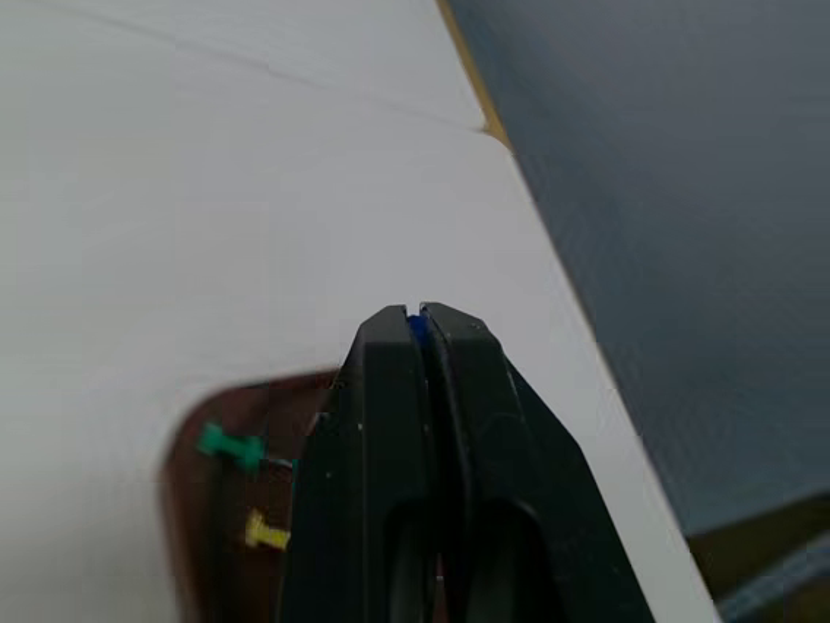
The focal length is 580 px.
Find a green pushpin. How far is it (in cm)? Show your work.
Pixel: (230, 445)
Edge pixels: (201, 432), (279, 466)
Apparent size = √((279 - 201)² + (466 - 432)²) = 85 px
True size ≈ 2.1 cm
Distance = focal length · true size / apparent size = 580 · 2.1 / 85 = 14.3 cm
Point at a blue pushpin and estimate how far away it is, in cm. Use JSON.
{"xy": [414, 321], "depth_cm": 8.7}
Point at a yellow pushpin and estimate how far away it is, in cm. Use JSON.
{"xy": [263, 531], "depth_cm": 13.7}
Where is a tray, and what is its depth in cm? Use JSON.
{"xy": [211, 506], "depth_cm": 13.4}
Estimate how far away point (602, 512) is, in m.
0.060
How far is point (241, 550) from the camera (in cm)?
13.2
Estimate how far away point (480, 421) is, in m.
0.064
